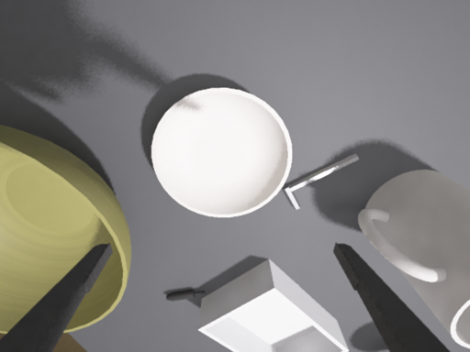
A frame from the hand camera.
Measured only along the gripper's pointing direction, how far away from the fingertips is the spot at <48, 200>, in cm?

12.4 cm

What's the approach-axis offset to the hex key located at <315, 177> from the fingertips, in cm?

11.9 cm

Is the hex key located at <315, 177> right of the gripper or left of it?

Right

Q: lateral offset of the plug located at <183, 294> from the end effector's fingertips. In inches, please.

2.2 in to the left

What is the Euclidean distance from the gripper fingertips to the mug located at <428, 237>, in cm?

16.7 cm

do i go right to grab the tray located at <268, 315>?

Yes

